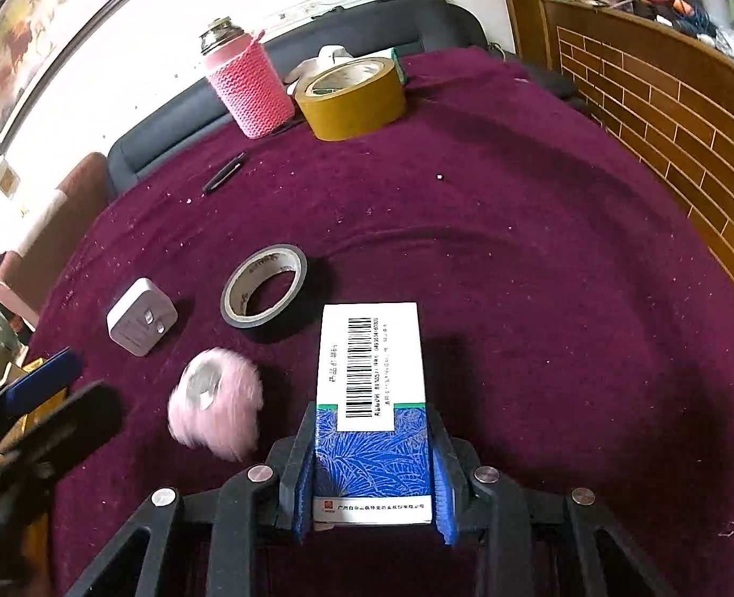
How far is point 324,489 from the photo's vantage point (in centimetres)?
8.1

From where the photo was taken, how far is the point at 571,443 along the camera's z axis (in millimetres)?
98

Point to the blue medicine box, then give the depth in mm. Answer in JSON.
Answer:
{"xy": [371, 406], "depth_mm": 96}

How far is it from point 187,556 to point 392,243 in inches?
6.88

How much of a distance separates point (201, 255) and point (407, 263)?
0.184 meters

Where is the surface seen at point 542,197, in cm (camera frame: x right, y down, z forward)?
(10.5, -6.3, 17.2)

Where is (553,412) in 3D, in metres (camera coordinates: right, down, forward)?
(0.073, 0.043, 0.107)

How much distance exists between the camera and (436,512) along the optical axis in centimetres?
7.5

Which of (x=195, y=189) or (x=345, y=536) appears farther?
(x=195, y=189)

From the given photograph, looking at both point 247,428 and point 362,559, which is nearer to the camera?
point 362,559

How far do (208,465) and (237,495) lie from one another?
0.098 m

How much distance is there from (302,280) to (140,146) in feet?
5.374

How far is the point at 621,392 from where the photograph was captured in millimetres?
99

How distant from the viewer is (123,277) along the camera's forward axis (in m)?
0.308

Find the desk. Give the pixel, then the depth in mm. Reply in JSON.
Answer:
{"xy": [534, 277], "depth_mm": 145}

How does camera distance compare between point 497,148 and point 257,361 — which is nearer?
point 257,361

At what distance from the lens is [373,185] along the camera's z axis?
0.753ft

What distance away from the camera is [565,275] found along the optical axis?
139 millimetres

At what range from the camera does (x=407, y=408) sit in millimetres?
95
